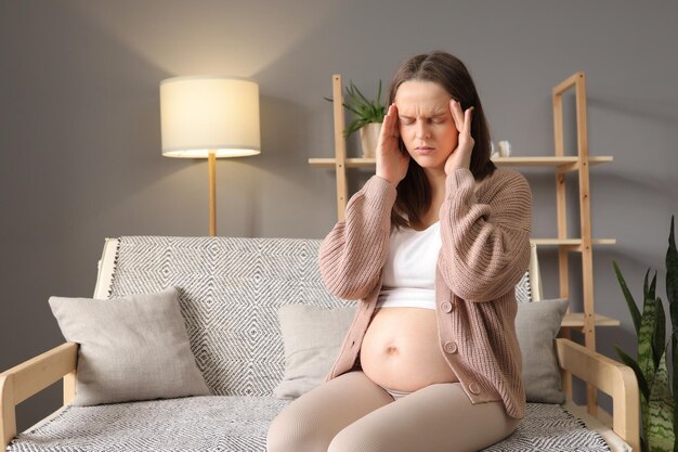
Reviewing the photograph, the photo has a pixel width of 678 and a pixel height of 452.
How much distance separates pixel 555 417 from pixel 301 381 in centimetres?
69

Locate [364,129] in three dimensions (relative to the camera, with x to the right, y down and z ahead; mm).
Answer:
(103, -389, 3385)

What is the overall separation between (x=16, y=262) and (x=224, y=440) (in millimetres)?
2042

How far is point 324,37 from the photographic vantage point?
3.64 meters

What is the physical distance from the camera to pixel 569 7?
3645mm

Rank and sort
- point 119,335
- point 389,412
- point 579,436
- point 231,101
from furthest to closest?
point 231,101 → point 119,335 → point 579,436 → point 389,412

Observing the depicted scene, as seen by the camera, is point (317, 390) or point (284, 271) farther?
point (284, 271)

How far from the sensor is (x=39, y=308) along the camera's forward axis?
3.58 metres

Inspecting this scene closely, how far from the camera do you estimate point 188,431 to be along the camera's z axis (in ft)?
6.49

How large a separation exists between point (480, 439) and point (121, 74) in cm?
255

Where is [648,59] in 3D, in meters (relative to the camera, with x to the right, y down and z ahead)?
(1.35, -0.73, 3.66)

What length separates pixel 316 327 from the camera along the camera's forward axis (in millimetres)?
2381

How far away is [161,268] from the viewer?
101 inches

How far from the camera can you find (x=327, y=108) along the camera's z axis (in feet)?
11.9

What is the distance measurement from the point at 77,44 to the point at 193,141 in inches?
32.9

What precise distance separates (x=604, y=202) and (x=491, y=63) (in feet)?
2.56

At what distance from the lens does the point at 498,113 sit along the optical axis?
3.64 meters

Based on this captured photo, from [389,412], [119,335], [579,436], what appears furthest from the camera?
[119,335]

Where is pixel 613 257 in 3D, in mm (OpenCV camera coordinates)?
(1195, 137, 3652)

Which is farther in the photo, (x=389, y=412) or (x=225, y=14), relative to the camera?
(x=225, y=14)

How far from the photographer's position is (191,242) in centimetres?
262

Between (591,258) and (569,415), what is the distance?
1526 millimetres

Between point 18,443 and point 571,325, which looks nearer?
point 18,443
